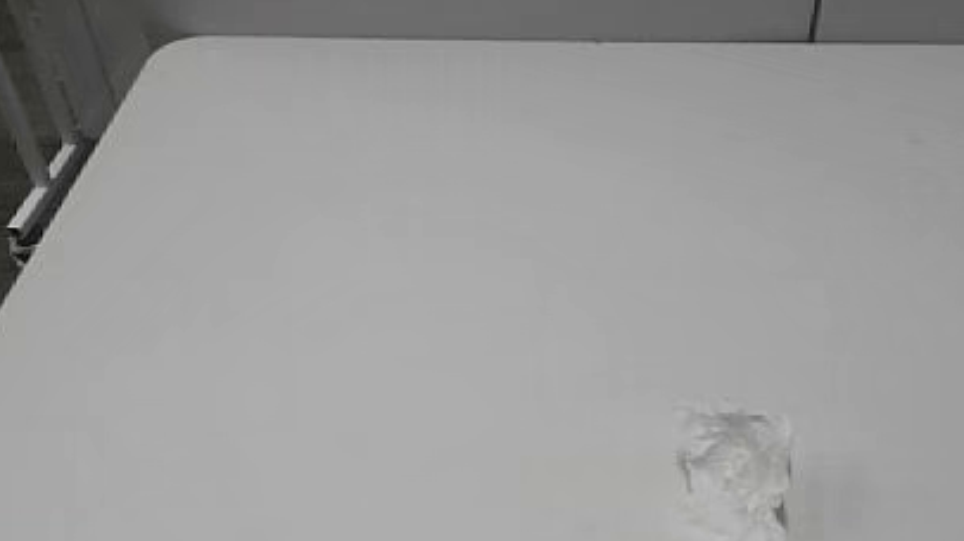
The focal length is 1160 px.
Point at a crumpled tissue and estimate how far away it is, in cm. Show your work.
Position in the image: (737, 523)
Opposite edges: (683, 535), (786, 533)
Apparent span = √((786 − 683)² + (535 − 533)²) = 103 px
True span ≈ 3.6 cm
Depth = focal length × true span / apparent span = 1160 × 3.6 / 103 = 40.5 cm
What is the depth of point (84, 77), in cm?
151.9
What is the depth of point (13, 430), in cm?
48.2
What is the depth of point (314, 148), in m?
0.62
